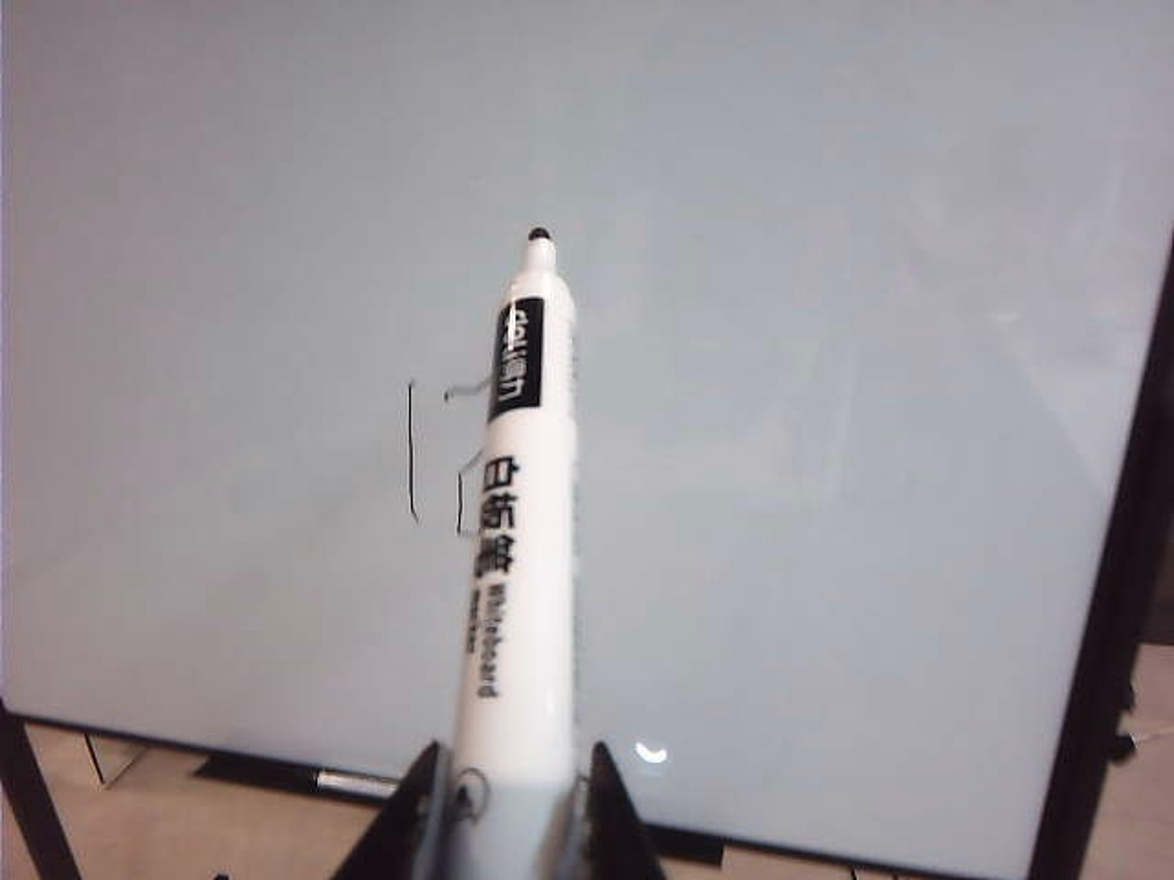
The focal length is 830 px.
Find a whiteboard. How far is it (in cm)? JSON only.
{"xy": [826, 367], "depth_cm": 62.9}
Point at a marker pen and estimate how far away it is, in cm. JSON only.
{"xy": [518, 549], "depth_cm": 12.0}
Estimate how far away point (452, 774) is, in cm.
9.5
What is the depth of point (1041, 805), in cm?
72.6
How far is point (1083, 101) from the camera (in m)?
0.528
